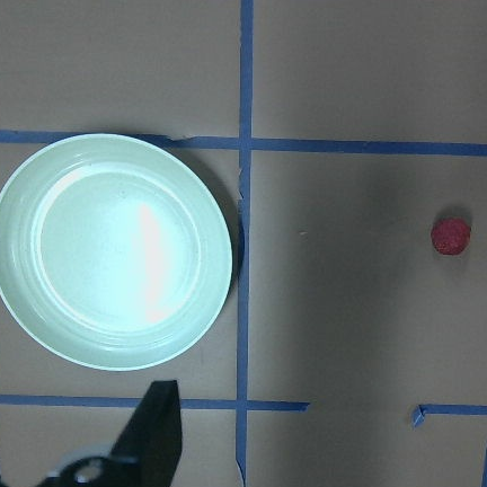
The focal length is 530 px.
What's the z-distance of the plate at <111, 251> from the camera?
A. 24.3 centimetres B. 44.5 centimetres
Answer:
B
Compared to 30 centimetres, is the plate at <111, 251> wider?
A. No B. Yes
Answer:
A
